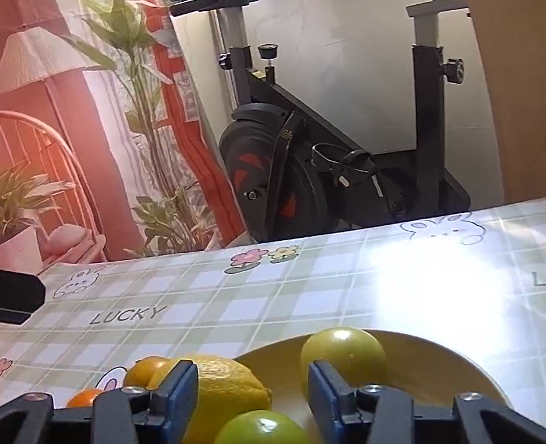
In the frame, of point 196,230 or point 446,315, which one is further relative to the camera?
point 196,230

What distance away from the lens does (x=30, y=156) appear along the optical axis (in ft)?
2.463

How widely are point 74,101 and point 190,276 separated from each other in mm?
581

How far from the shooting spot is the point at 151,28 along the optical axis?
106.7 cm

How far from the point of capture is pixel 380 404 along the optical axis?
3.49 inches

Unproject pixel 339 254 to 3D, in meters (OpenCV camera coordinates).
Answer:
(0.061, 0.029, 0.402)

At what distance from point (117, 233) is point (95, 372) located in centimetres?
62.5

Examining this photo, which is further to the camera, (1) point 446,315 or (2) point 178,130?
(2) point 178,130

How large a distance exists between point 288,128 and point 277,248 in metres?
0.745

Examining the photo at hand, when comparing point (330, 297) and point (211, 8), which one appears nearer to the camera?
point (330, 297)

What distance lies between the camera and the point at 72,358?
0.367 meters

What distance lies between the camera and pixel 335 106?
4.605 ft

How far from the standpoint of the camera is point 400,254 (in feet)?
1.204

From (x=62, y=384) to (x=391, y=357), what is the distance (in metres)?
0.270

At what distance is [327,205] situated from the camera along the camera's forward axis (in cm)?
123.5

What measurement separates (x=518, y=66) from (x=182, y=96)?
3.052 ft

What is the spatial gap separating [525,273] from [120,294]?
401 millimetres

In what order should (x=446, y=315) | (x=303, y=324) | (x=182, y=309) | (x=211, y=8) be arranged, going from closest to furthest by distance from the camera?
(x=446, y=315) → (x=303, y=324) → (x=182, y=309) → (x=211, y=8)

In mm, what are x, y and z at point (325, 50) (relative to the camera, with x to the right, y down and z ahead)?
(169, -541, 1337)

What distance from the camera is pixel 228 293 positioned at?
0.399m

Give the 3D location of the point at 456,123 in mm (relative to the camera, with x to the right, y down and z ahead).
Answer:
(511, -280, 1157)

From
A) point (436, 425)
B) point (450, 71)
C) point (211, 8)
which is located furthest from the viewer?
point (211, 8)

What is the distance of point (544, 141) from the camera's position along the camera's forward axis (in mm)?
453
